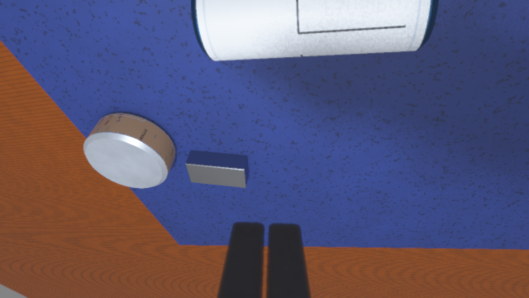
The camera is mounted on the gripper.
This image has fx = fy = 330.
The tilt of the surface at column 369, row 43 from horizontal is 23 degrees.
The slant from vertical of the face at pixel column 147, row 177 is 90 degrees.
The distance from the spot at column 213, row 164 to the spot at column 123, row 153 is 8.7 cm.
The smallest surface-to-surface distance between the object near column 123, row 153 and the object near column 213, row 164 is 1.5 cm.
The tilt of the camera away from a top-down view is 48 degrees.
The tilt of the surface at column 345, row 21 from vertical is 79 degrees.
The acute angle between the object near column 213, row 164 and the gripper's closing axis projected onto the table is 1 degree.
